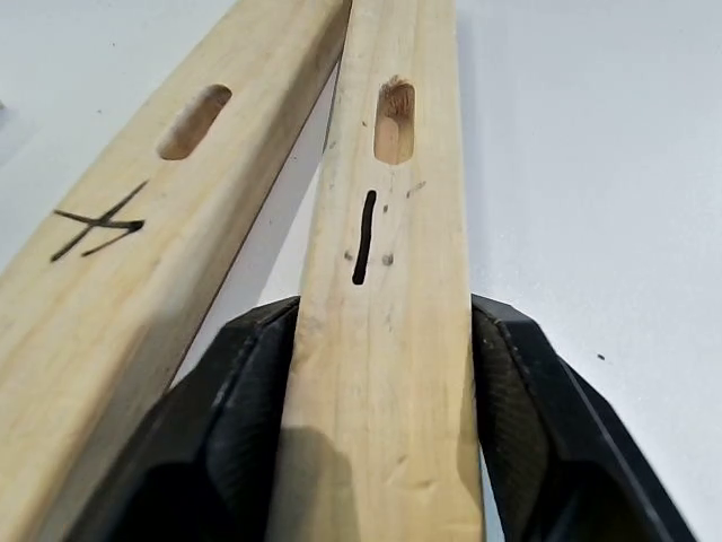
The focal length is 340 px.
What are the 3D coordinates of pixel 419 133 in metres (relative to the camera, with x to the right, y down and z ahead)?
(0.013, -0.048, 0.108)

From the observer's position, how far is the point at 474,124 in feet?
0.431

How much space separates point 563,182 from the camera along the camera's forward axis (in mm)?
118

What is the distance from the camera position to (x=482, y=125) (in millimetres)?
129

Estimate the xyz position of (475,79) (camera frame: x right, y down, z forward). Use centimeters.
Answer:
(4.1, -8.6, 14.3)

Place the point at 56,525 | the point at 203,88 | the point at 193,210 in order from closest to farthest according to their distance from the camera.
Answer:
1. the point at 56,525
2. the point at 193,210
3. the point at 203,88

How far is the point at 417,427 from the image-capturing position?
7.0cm

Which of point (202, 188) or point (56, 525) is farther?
point (202, 188)

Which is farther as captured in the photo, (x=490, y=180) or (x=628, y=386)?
(x=490, y=180)

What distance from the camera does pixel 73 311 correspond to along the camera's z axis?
0.259ft

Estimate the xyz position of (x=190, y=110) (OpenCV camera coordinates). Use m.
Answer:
(-0.061, -0.058, 0.113)

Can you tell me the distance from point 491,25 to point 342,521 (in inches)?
7.78

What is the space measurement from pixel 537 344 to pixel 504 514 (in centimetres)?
3.4

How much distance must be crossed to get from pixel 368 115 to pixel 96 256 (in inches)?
3.42

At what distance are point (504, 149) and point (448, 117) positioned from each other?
2.7 centimetres

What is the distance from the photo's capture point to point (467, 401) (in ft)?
0.238

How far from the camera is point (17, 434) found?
6.7 cm

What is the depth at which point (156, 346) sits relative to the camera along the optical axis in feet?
0.265

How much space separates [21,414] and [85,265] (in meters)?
0.036

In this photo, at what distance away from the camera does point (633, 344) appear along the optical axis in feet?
0.315

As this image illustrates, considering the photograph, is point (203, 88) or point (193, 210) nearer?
point (193, 210)

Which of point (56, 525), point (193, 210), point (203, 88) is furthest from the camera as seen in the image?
point (203, 88)

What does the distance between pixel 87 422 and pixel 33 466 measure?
0.039ft
